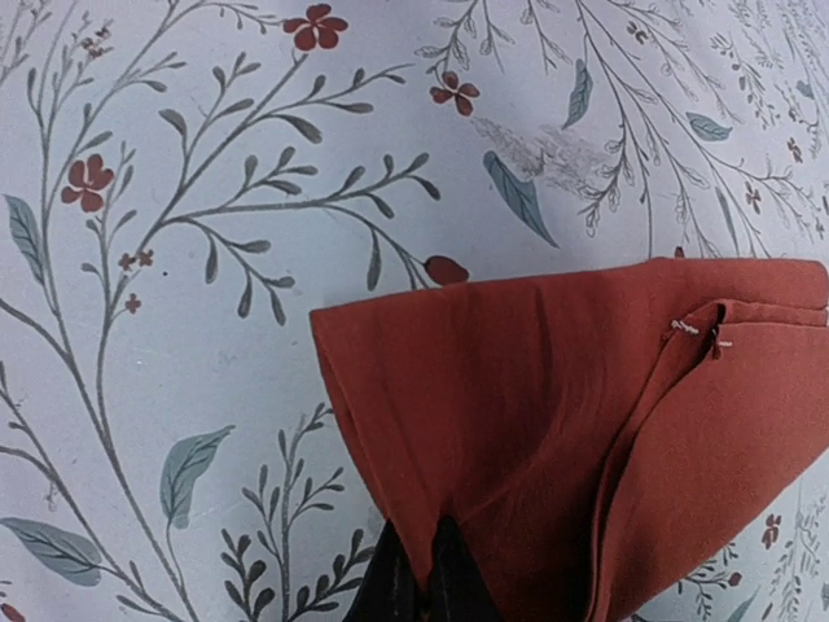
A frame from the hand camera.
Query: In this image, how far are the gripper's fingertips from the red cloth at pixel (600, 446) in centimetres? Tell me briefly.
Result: 5.1 cm from the fingertips.
